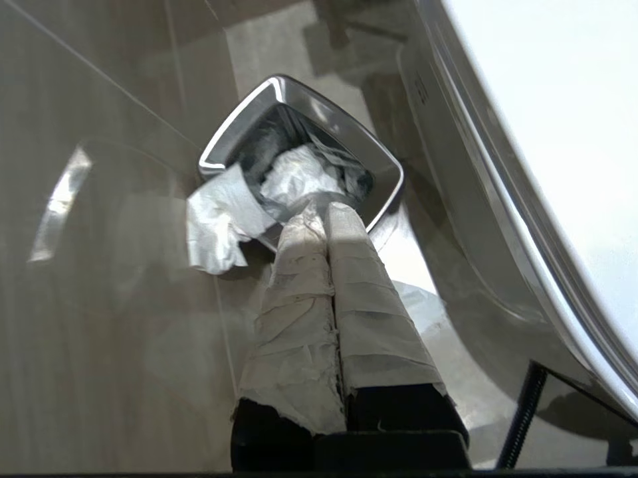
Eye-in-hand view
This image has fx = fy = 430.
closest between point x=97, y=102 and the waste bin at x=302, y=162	point x=97, y=102
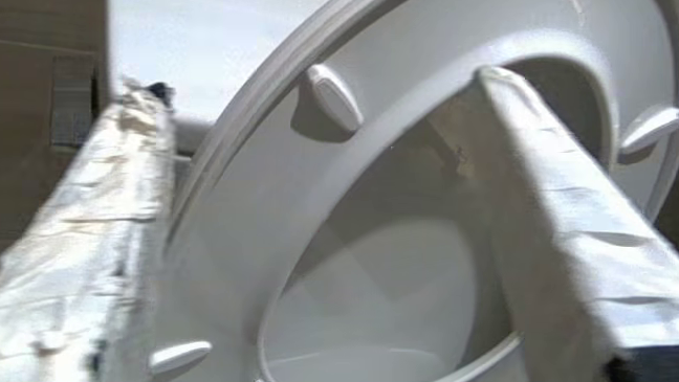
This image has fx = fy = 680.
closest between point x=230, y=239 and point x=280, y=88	point x=280, y=88
